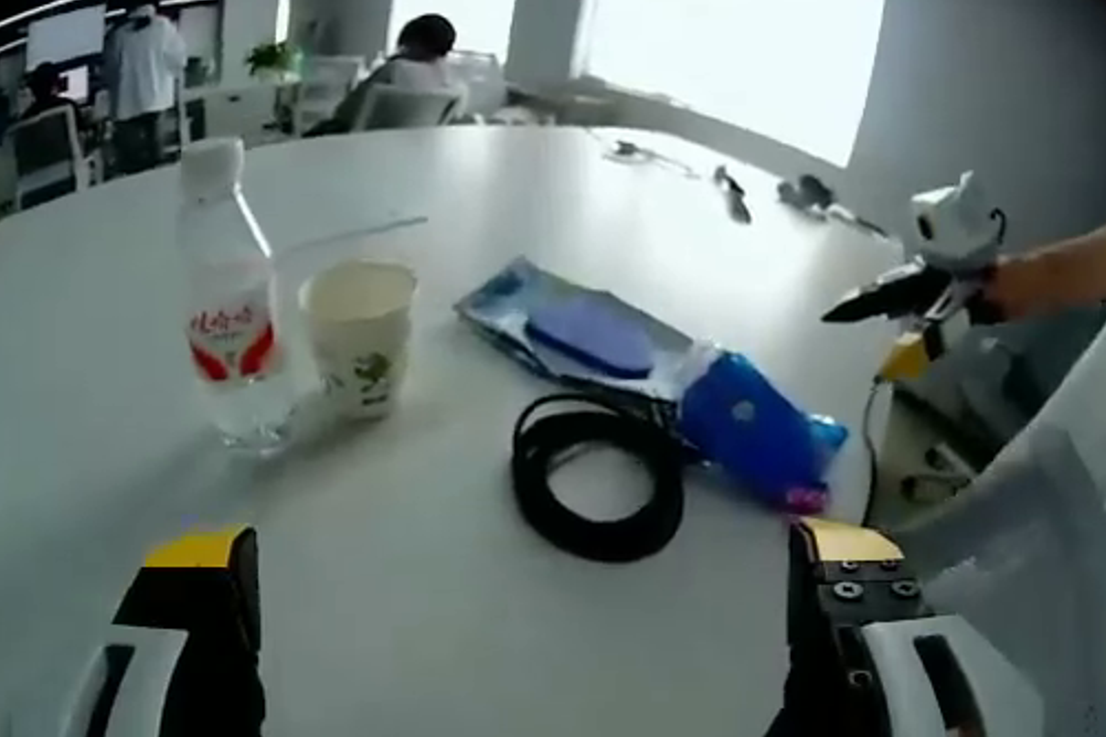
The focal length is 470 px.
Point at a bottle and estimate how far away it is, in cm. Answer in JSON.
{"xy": [235, 351], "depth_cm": 20.1}
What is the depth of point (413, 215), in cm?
60.0
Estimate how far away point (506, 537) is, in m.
0.23
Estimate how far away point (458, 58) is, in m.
2.17
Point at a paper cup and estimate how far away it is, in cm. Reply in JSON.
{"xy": [358, 303], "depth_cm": 28.8}
